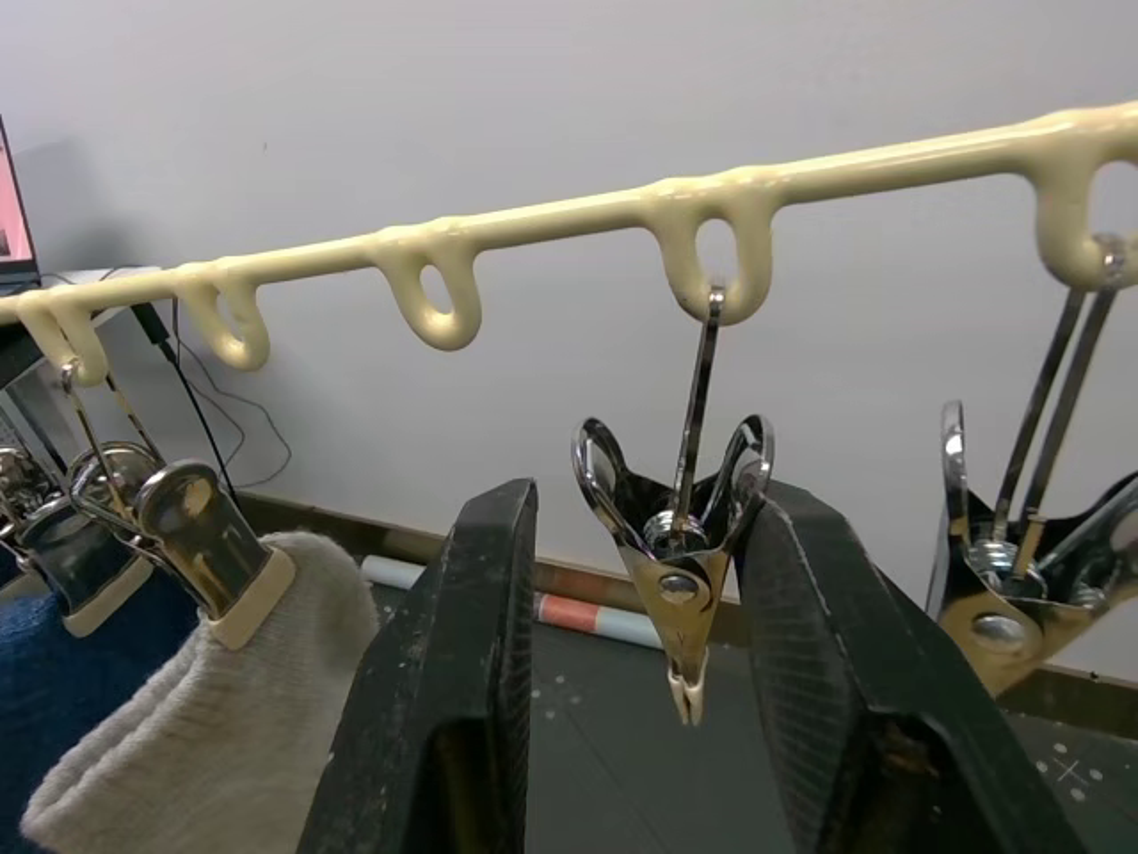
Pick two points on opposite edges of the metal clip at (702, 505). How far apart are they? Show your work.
Real size ≈ 2.3 cm
Endpoints: (614, 537), (767, 483)
Apparent size = √((767 - 614)² + (537 - 483)²) = 162 px
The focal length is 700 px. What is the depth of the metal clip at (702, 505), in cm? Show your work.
Distance from the camera = focal length · real size / apparent size = 700 · 2.3 / 162 = 9.9 cm
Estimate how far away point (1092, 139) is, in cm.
7.5
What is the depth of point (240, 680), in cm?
13.8
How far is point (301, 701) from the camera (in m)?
0.149
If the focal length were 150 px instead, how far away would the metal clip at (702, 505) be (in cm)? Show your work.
Distance from the camera = focal length · real size / apparent size = 150 · 2.3 / 162 = 2.1 cm
